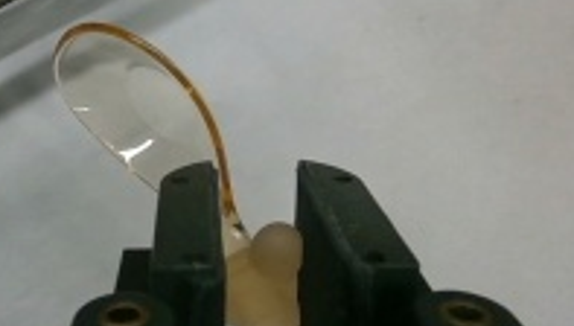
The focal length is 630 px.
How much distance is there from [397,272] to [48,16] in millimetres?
116

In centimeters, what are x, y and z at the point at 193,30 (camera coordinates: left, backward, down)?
(2.5, -16.4, -3.5)

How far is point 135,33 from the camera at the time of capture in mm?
157

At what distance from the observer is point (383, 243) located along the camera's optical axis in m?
0.081

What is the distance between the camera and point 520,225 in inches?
6.81

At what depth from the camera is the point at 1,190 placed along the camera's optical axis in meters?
0.135

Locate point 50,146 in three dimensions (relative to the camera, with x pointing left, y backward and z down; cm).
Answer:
(5.5, -14.2, -0.4)

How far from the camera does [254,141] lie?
0.519 feet

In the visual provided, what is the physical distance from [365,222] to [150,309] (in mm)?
32

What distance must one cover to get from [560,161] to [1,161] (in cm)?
14.7

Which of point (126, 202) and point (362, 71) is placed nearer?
point (126, 202)

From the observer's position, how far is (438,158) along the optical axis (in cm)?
17.3

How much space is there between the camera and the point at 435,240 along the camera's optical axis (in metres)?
0.164

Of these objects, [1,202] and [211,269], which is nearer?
[211,269]

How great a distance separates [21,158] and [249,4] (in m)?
0.073

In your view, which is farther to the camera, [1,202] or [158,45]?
[158,45]

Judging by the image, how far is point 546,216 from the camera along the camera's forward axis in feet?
0.578

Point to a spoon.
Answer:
(150, 109)
